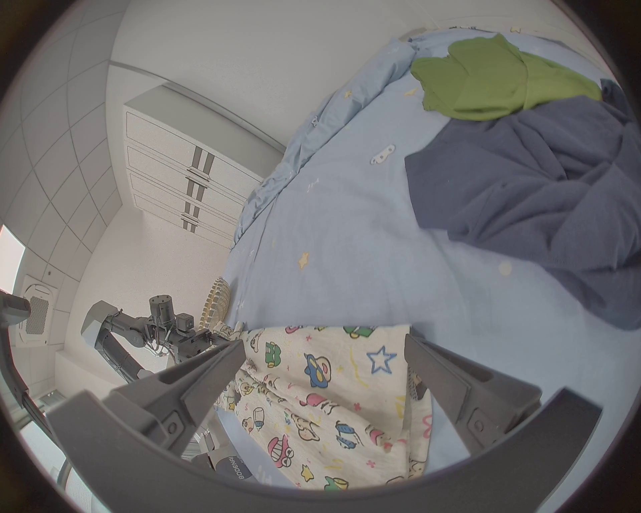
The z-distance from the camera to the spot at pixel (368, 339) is 143 millimetres.
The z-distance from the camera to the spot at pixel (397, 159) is 230 millimetres.
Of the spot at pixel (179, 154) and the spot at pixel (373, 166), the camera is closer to the spot at pixel (373, 166).
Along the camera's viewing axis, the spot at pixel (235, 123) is 1330 millimetres out.
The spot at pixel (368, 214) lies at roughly 235 millimetres from the camera.
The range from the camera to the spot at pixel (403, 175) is 208 millimetres.
